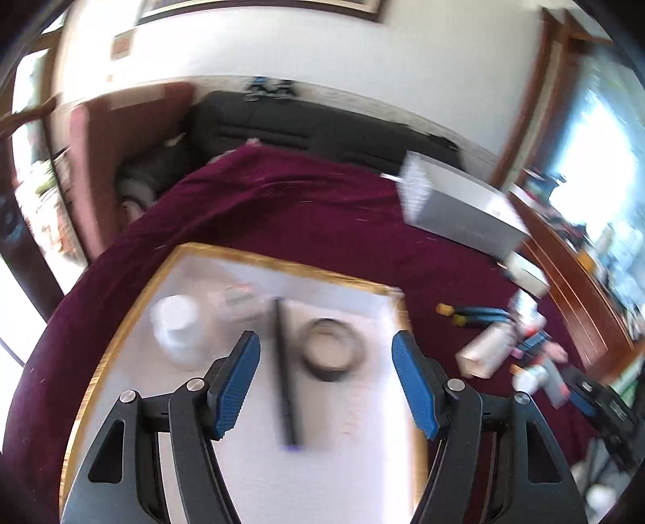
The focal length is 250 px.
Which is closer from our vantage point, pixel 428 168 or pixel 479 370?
pixel 479 370

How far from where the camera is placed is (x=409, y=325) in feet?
0.88

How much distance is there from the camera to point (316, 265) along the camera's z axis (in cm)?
30.5

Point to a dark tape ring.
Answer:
(331, 355)

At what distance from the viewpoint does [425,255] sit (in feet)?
1.29

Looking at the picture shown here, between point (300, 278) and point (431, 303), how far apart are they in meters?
0.18

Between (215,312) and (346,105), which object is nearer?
(215,312)

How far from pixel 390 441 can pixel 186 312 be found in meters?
0.18

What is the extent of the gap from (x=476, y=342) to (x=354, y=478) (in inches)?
9.26

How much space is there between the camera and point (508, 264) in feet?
1.54

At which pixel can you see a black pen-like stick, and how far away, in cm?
(284, 375), 18.0 cm

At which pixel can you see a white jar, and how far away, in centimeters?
[177,323], 14.0 centimeters

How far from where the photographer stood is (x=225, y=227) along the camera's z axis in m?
0.30

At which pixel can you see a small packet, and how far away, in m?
(242, 298), 0.184 m

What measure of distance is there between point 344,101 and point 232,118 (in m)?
0.70

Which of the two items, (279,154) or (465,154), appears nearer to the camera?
(279,154)

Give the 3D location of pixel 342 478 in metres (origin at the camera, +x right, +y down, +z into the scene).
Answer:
(0.014, 0.151, 0.134)

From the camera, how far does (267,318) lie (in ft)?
0.74

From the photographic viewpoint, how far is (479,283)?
382 millimetres

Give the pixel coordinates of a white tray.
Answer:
[363,403]

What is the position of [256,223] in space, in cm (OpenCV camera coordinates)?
(-9.5, -6.9, 33.4)

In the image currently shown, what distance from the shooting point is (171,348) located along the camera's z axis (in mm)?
146
